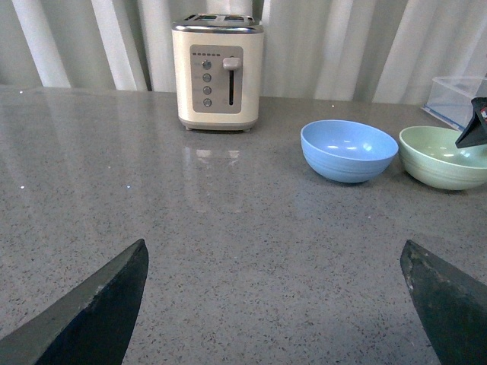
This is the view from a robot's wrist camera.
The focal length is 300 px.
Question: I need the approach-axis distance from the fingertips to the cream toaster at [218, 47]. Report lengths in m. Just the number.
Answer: 0.441

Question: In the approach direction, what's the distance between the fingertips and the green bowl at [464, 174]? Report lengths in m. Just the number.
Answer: 0.260

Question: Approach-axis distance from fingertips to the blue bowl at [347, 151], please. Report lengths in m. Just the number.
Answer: 0.366

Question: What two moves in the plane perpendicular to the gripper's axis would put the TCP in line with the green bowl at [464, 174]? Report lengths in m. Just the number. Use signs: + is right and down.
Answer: (+0.271, +0.107)

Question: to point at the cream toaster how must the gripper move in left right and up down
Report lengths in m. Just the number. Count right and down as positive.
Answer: (-0.046, -0.022)

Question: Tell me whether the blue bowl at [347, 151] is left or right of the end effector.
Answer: right

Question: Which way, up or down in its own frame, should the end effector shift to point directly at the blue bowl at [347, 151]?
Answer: down

